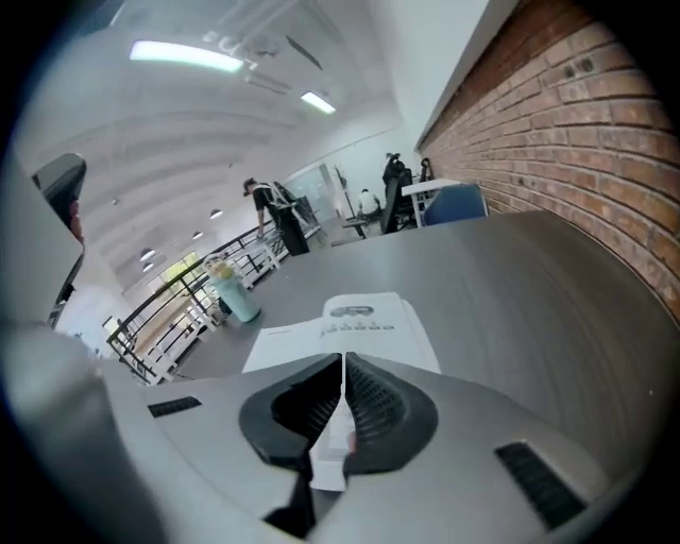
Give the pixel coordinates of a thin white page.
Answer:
[329, 455]

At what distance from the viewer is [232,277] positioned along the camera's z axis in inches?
15.83

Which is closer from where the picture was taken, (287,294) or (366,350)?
(366,350)

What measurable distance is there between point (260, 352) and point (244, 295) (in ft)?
0.659

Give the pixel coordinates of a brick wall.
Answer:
(596, 138)

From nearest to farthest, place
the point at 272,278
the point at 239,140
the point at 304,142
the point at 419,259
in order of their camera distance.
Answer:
the point at 419,259
the point at 272,278
the point at 239,140
the point at 304,142

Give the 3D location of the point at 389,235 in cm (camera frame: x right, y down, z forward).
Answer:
(18.3, -16.2, 62.5)

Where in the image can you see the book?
[356,325]

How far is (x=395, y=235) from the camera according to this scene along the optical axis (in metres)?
0.600

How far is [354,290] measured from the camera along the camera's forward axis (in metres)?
0.399

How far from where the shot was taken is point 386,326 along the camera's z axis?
26.9 cm

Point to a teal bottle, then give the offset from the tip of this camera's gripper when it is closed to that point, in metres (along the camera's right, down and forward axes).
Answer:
(236, 295), offset (-0.302, 0.005, 0.307)

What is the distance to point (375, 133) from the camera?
3.738m

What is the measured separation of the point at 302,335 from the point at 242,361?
0.523 ft

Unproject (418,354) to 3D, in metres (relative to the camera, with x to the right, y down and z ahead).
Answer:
(0.107, 0.113, 0.208)

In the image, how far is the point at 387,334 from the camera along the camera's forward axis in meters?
0.255

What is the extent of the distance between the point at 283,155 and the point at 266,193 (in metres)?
4.342

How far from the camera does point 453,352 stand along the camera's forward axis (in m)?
0.190

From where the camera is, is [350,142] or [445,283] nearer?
[445,283]

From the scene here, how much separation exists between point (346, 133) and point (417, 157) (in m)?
2.199

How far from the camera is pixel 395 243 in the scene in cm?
53.8
